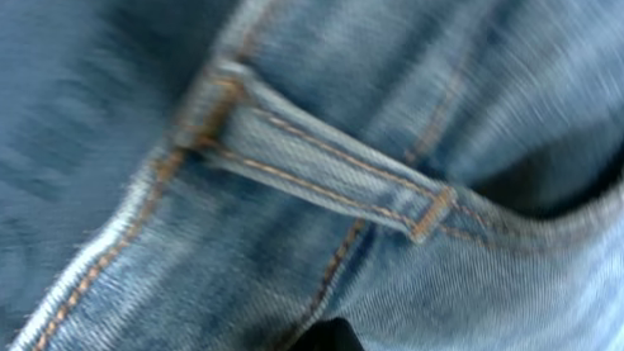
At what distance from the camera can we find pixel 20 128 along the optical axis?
0.228ft

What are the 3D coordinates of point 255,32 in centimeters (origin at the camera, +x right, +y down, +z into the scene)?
(-1.0, -2.6, 7.6)

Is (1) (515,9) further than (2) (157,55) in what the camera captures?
Yes

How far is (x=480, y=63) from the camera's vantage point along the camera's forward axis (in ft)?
0.309

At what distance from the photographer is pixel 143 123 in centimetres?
7.4

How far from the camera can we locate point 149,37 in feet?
0.234

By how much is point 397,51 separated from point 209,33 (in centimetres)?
3.8

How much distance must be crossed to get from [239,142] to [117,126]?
0.85 inches

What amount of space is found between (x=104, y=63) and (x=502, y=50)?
8.3 cm

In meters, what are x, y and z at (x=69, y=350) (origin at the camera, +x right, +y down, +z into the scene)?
(-0.047, 0.034, 0.080)

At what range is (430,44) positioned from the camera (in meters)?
0.088

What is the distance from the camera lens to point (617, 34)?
0.334ft

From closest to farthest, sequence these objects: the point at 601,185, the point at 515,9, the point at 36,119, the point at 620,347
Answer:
the point at 36,119
the point at 515,9
the point at 601,185
the point at 620,347

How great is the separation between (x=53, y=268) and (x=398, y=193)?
2.80 inches

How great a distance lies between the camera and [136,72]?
7.2cm

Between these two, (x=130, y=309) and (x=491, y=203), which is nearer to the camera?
(x=130, y=309)

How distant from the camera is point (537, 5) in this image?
0.308 feet

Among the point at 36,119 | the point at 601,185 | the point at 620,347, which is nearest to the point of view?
the point at 36,119

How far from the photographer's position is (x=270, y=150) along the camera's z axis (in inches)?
3.29

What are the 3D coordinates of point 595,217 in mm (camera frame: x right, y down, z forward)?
(81, 12, 113)

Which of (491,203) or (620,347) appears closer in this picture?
(491,203)

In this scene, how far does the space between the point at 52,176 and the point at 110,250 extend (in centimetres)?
1.6

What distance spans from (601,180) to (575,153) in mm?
14
